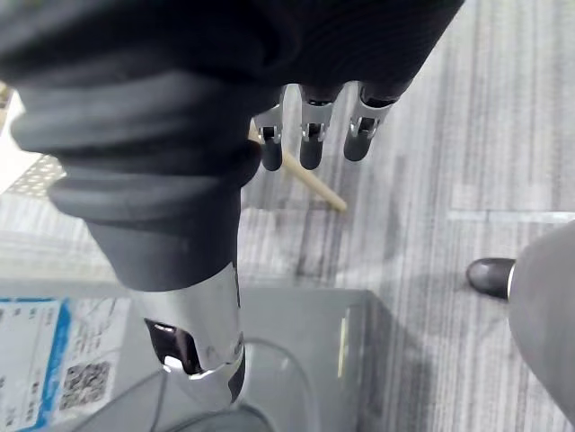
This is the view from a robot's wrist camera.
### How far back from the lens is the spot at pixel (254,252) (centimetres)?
It's about 74.7 centimetres away.

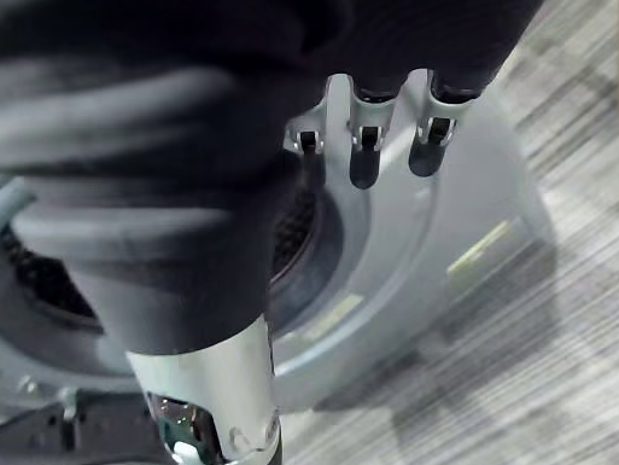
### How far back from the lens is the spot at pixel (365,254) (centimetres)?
It's about 36.5 centimetres away.

